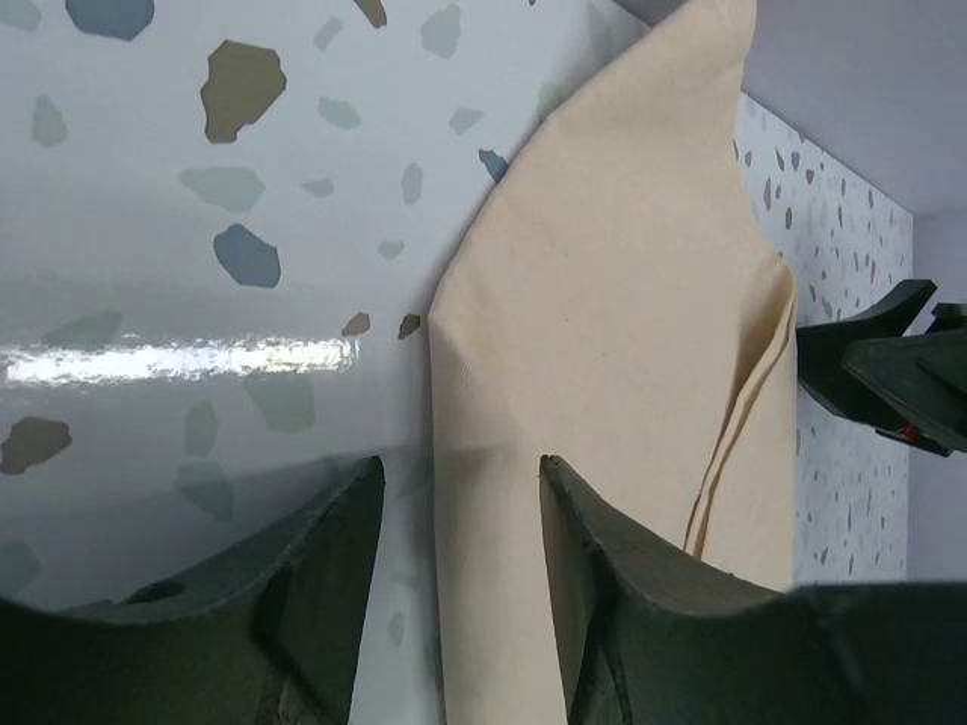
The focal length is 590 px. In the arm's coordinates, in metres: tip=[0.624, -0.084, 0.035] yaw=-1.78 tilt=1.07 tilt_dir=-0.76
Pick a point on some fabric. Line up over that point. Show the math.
Fabric: at (612, 316)
Going straight down, the gripper lands at: (416, 456)
Offset right in the image ≈ 0.095 m
Offset up in the image ≈ 0.045 m
Image right, in the arm's axes = (cos(yaw), sin(yaw)) = (cos(-1.78), sin(-1.78)) = (-0.208, -0.978)
Image up, in the arm's axes = (-sin(yaw), cos(yaw)) = (0.978, -0.208)
Move = offset right × image right + offset up × image up = 0.095 × (-0.208, -0.978) + 0.045 × (0.978, -0.208) = (0.024, -0.102) m
Target = tip + move = (0.624, -0.084) + (0.024, -0.102) = (0.648, -0.186) m
Distance to move = √(0.024² + (-0.102)²) = 0.105 m
Lined up before the move (within 0.02 m)? 0.105 ≥ 0.02, so no
